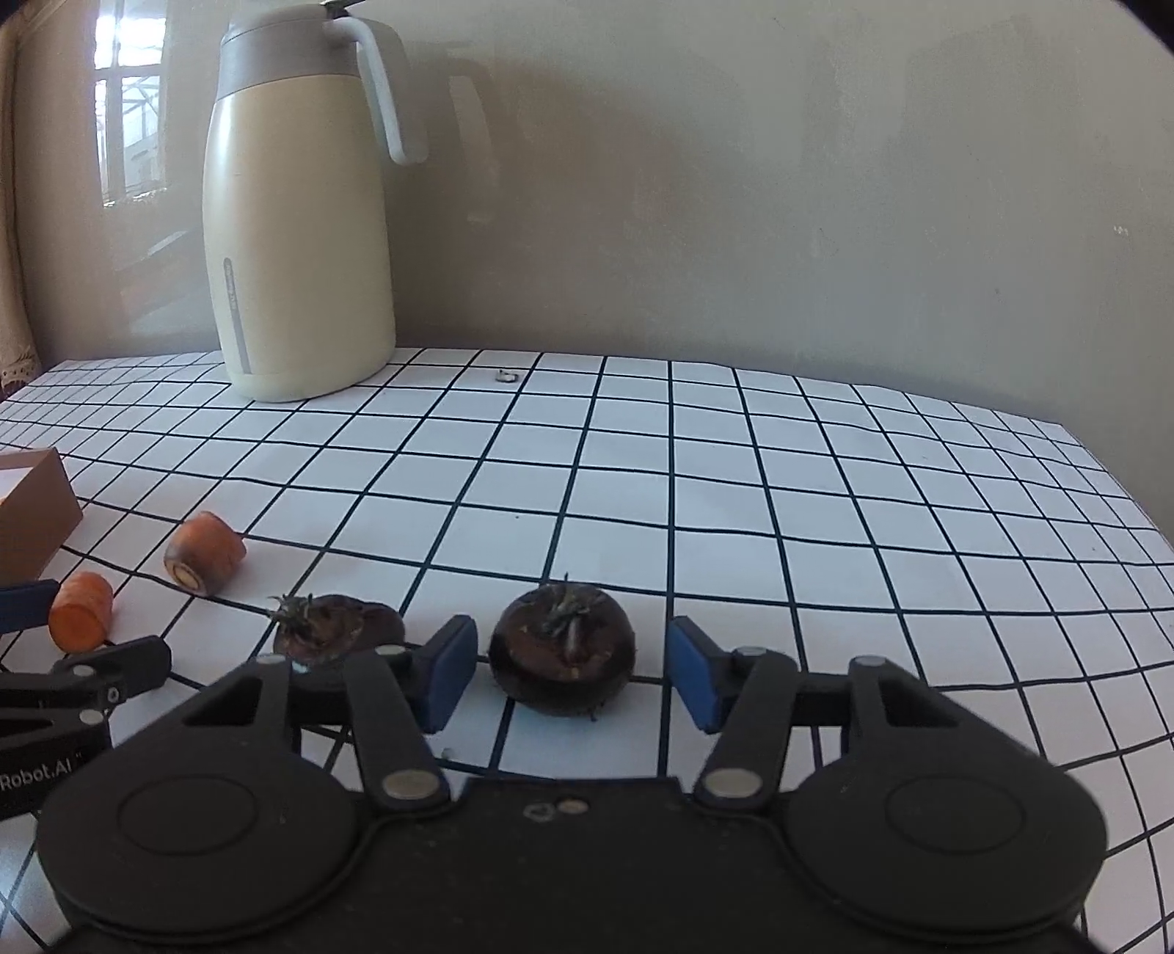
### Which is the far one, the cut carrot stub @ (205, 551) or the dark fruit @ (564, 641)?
It would be the cut carrot stub.

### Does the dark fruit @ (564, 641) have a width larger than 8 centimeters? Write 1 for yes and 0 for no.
0

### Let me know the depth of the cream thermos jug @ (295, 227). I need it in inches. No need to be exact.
Its depth is about 11 inches.

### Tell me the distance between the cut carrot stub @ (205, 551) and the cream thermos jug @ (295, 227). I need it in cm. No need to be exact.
Approximately 21 centimeters.

